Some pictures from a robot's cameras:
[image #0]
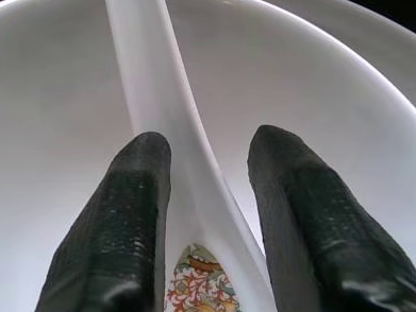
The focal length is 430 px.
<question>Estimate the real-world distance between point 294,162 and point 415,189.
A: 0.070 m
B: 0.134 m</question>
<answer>A</answer>
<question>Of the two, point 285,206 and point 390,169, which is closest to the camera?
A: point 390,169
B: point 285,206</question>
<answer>B</answer>
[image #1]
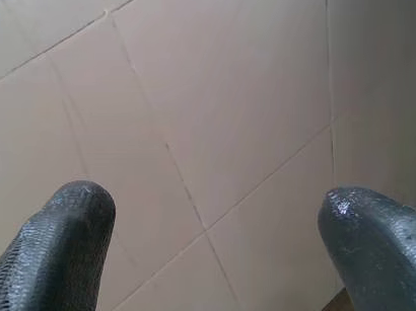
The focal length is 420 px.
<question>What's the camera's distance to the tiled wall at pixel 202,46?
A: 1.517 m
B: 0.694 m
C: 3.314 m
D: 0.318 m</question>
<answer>D</answer>
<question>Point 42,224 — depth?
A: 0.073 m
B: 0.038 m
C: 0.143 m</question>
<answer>A</answer>
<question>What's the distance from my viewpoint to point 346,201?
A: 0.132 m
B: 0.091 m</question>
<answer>B</answer>
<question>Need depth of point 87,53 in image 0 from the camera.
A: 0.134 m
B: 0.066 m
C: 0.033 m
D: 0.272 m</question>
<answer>A</answer>
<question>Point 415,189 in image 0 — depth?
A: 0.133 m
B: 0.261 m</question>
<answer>A</answer>
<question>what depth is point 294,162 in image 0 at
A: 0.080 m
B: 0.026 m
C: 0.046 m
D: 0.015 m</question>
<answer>A</answer>
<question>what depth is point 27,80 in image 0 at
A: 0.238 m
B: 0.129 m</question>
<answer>B</answer>
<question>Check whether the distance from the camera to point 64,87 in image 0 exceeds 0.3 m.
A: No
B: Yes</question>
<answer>A</answer>
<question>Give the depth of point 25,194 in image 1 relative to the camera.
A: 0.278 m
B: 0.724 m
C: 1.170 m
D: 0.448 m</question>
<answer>A</answer>
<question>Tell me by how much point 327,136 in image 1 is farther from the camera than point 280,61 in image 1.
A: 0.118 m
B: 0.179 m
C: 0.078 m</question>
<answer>A</answer>
